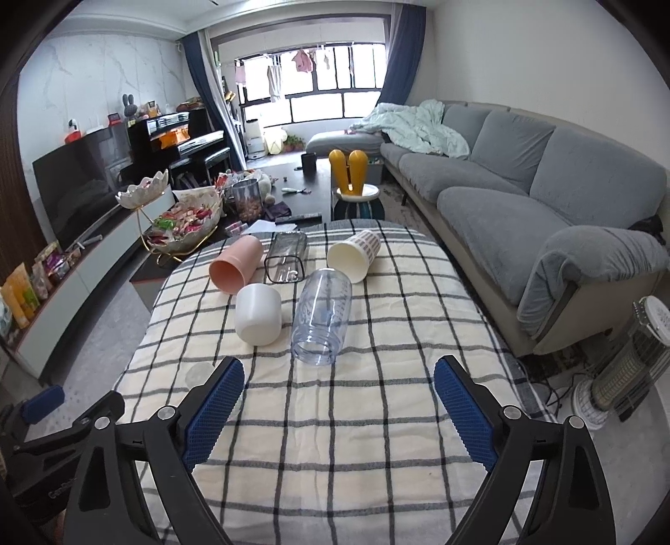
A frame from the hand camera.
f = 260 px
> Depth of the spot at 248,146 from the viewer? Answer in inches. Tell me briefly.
Close to 160 inches.
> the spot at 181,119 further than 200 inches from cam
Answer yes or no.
no
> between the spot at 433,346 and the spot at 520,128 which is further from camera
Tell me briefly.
The spot at 520,128, I'd say.
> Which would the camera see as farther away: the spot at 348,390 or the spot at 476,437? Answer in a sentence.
The more distant is the spot at 348,390.
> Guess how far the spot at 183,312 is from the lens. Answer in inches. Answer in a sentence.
It's about 16 inches away.
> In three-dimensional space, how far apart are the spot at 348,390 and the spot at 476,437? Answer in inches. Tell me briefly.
9 inches or so.
